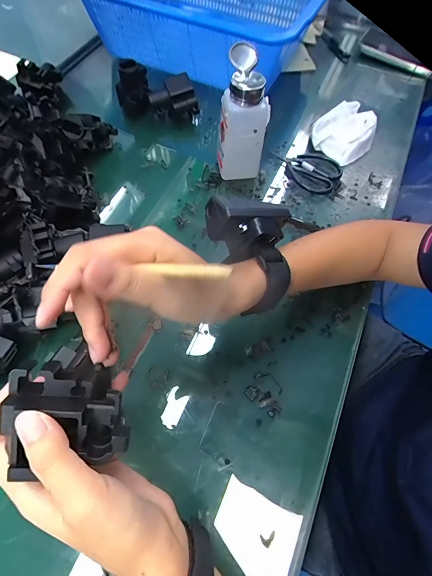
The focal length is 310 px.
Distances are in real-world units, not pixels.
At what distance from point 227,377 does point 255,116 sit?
1.005ft

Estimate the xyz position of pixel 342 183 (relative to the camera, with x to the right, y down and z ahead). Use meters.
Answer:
(0.183, -0.151, 0.451)

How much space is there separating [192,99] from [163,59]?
13.4cm

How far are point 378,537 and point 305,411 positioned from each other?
0.140 m

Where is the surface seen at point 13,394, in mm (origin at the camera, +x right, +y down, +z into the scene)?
(-111, 59, 173)

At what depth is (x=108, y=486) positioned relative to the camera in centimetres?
16.3

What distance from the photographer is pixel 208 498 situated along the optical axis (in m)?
0.285

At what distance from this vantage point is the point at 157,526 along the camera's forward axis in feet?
0.580

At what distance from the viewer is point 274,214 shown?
26.2 centimetres

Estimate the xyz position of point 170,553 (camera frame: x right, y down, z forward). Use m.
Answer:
(-0.025, 0.147, 0.174)

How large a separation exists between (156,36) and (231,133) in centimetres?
26.6

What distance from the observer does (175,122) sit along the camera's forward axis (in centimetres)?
53.0

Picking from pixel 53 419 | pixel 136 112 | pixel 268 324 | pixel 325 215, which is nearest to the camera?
pixel 53 419

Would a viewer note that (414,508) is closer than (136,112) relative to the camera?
Yes

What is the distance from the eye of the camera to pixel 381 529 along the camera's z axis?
1.006 feet

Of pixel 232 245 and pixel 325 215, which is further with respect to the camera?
pixel 325 215

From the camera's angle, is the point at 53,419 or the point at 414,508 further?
the point at 414,508

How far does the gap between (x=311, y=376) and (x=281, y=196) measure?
9.97 inches

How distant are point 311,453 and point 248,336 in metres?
0.128

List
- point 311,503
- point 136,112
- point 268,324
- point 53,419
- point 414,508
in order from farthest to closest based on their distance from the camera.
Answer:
point 136,112, point 268,324, point 311,503, point 414,508, point 53,419

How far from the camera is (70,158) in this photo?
43.5 cm

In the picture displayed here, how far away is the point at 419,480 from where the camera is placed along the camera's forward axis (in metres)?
0.242

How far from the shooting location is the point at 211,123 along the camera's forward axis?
0.532m
